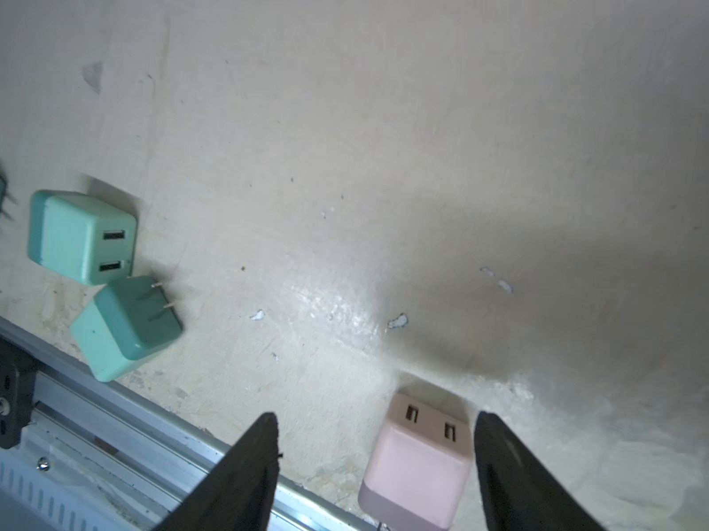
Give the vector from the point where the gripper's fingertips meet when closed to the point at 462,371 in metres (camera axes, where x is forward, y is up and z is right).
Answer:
(0.046, 0.002, 0.044)

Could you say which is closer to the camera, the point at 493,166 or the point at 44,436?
the point at 493,166

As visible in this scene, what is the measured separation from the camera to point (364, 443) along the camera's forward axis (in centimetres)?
16.2

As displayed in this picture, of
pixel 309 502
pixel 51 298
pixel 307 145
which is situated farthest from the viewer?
pixel 51 298

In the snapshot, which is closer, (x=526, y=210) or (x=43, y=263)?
(x=526, y=210)

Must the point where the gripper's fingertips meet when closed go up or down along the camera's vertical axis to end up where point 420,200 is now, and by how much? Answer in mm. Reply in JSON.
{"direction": "up", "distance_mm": 78}

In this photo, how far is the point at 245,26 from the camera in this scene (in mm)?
157

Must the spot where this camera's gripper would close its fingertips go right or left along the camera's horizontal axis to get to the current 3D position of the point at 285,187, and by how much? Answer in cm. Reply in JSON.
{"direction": "left", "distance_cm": 4.4}

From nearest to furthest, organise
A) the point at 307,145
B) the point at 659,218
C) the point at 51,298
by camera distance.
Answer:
the point at 659,218 < the point at 307,145 < the point at 51,298

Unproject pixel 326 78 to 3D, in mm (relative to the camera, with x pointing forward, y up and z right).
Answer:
(146, 85, -13)

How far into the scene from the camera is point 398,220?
14.3 centimetres

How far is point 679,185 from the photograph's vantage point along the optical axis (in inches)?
4.15

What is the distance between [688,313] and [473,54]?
0.435ft

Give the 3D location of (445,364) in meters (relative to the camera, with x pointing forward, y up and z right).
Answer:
(0.143, -0.045, 0.045)

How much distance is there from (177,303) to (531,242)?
7.90 inches

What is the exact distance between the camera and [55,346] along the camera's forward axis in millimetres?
236

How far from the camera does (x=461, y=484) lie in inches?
4.65

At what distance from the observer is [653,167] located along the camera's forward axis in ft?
0.353

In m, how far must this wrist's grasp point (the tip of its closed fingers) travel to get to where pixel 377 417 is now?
0.068

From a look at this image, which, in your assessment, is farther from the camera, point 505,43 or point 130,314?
point 130,314

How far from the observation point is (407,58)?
0.133 metres

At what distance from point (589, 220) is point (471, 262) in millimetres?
50

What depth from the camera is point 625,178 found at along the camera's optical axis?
0.364 feet

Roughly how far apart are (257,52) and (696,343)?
0.233 m

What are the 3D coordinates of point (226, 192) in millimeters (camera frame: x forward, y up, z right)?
(172, 38, -70)

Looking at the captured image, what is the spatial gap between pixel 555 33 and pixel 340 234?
4.76 inches

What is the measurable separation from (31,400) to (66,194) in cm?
16.4
